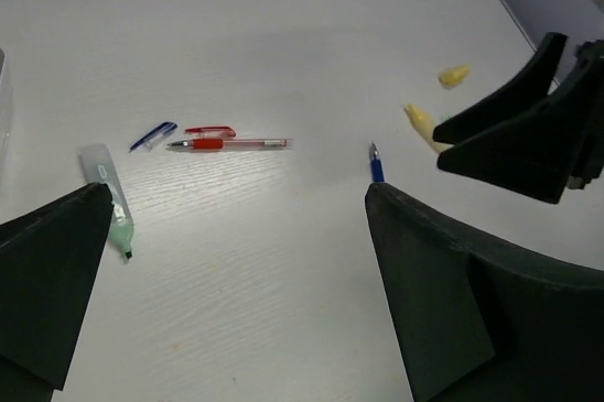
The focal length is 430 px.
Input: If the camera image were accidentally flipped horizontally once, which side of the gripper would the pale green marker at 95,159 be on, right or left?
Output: right
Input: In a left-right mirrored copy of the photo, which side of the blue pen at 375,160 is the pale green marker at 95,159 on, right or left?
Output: right
